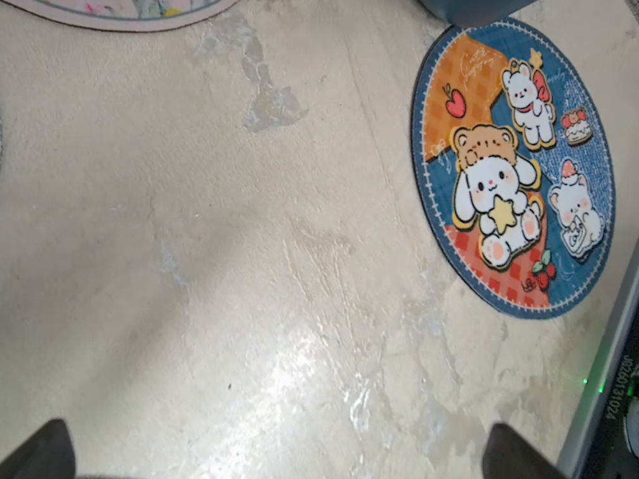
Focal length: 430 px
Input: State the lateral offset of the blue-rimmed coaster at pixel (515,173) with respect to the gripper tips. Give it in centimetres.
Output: Close to 13.7 centimetres to the right.
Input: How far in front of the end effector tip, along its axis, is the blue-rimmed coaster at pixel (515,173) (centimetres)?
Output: It's 17.7 centimetres.
